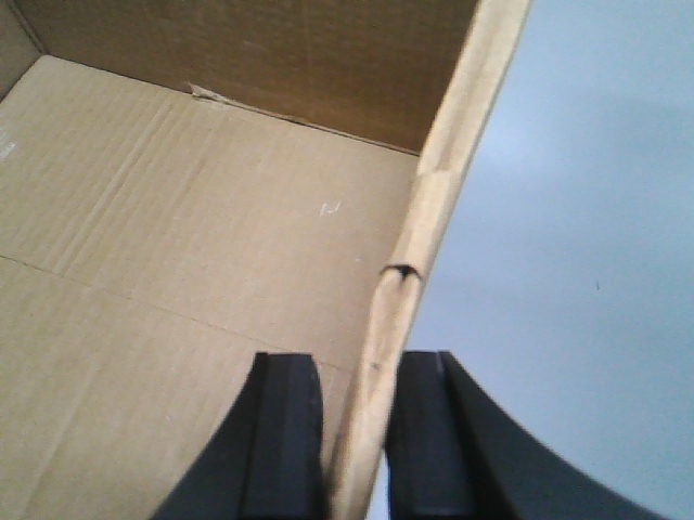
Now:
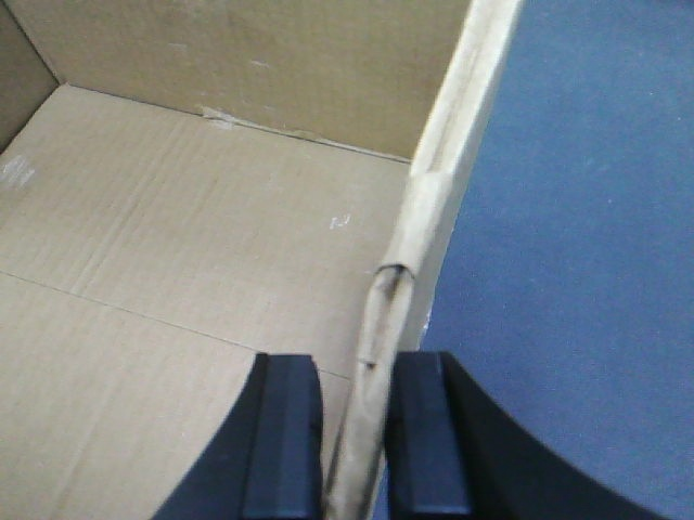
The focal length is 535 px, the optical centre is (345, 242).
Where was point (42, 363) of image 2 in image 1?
[25, 345]
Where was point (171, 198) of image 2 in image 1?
[159, 179]
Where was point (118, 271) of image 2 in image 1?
[104, 253]
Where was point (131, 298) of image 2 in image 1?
[117, 281]
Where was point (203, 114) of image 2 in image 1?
[192, 92]
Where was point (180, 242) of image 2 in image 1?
[168, 225]
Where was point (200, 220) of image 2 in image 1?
[189, 203]
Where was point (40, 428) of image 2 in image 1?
[23, 411]
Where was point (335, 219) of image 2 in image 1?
[326, 205]
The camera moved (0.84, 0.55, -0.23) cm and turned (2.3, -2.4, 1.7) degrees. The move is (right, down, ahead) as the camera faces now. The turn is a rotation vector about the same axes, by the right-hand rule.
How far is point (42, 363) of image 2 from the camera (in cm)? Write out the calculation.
Match in image 1: (25, 345)
Lens distortion: small
With the camera's turn undone = (25, 345) rotated by (-2.3, 2.4, -1.7) degrees = (55, 374)
Disparity in x = 55 - 42 = 13 px
Pixels from centre = 55 - 345 = -290 px
Depth = (focal length * move right - pixels from centre * move ahead) / disparity = (535 * 0.84 - (-290) * (-0.23)) / 13 = (449.4 - 66.7) / 13 = 382.7 / 13 = 29.4 cm
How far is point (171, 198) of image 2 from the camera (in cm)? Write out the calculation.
Match in image 1: (159, 179)
Lens distortion: small
With the camera's turn undone = (159, 179) rotated by (-2.3, 2.4, -1.7) degrees = (183, 206)
Disparity in x = 183 - 171 = 12 px
Pixels from centre = 183 - 345 = -162 px
Depth = (focal length * move right - pixels from centre * move ahead) / disparity = (535 * 0.84 - (-162) * (-0.23)) / 12 = (449.4 - 37.26) / 12 = 412.14 / 12 = 34.3 cm
